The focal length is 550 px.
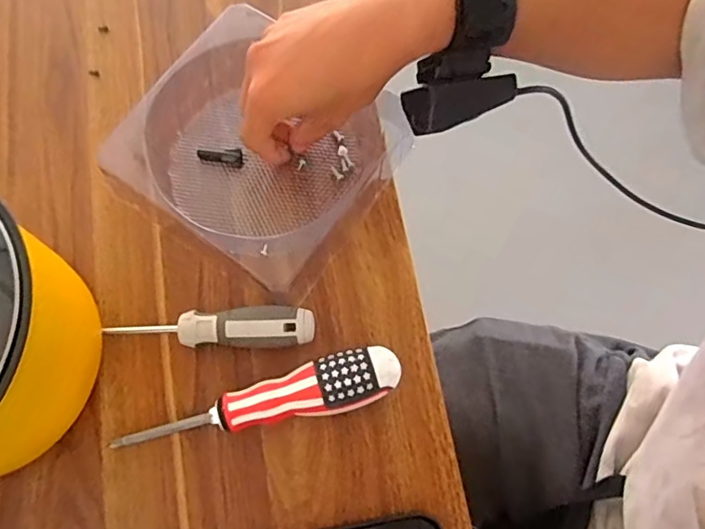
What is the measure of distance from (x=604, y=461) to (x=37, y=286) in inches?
17.98

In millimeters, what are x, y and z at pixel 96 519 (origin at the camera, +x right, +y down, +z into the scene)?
(-159, 158, 333)

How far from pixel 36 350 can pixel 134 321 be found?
0.063m

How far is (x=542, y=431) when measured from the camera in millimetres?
508

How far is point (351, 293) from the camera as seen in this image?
0.384 metres

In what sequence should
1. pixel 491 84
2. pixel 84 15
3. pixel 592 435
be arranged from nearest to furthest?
pixel 491 84 < pixel 84 15 < pixel 592 435

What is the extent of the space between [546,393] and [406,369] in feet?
0.692

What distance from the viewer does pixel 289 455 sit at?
35.2cm

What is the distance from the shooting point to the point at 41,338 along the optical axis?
1.084 ft

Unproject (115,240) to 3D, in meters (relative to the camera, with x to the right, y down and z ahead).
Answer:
(-0.171, -0.017, 0.389)

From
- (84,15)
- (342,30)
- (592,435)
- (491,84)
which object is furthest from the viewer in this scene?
(592,435)

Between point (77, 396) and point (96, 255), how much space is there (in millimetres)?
102

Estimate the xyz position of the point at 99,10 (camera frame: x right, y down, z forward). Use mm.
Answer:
(-210, -211, 446)

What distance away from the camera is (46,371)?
12.83 inches

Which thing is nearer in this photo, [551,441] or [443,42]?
[443,42]

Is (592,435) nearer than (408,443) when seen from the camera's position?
No

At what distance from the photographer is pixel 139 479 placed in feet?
1.119

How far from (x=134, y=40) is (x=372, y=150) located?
21.7 centimetres

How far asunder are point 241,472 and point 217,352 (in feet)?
0.257

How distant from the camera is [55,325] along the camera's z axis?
0.339 meters

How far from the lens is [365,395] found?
13.18 inches

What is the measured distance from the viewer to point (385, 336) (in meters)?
0.377

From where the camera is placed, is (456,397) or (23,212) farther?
(456,397)
